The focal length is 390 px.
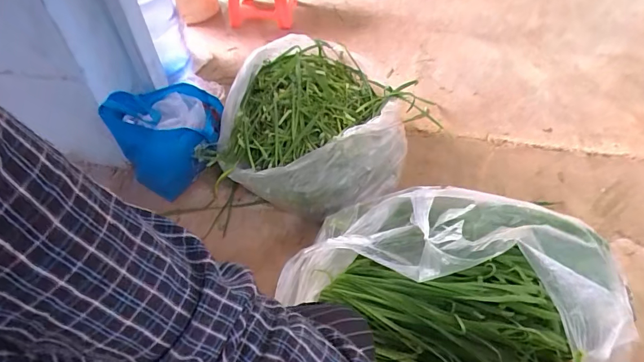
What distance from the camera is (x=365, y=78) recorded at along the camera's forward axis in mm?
1078

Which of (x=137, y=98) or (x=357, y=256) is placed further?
(x=137, y=98)

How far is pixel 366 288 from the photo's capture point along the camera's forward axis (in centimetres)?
75.3

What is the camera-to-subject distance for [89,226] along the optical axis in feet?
0.712

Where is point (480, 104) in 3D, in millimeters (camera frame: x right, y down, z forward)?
(524, -253, 1286)

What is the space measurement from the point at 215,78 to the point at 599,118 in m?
1.235

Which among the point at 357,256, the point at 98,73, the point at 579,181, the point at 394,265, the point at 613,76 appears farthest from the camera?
the point at 613,76

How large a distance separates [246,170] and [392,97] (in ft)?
1.474

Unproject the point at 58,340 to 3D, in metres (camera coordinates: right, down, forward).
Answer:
(-0.156, 0.095, 0.230)

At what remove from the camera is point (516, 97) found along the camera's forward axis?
1.290 meters

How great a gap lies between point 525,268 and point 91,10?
100.5cm

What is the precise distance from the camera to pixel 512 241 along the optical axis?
1.899 ft

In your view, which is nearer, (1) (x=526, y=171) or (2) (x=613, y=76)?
(1) (x=526, y=171)

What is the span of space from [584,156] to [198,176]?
1.072 m

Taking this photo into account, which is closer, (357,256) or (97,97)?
(357,256)

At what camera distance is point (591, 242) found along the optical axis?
25.11 inches

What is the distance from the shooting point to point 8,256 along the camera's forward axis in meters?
0.190

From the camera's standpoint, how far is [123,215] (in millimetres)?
242

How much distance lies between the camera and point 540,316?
24.43 inches

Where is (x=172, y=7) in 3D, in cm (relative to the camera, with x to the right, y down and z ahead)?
(-43.1, -50.1, 111.7)

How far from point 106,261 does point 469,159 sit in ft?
3.266

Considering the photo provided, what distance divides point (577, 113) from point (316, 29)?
100.7 centimetres

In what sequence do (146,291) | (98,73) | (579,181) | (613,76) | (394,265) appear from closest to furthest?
1. (146,291)
2. (394,265)
3. (98,73)
4. (579,181)
5. (613,76)
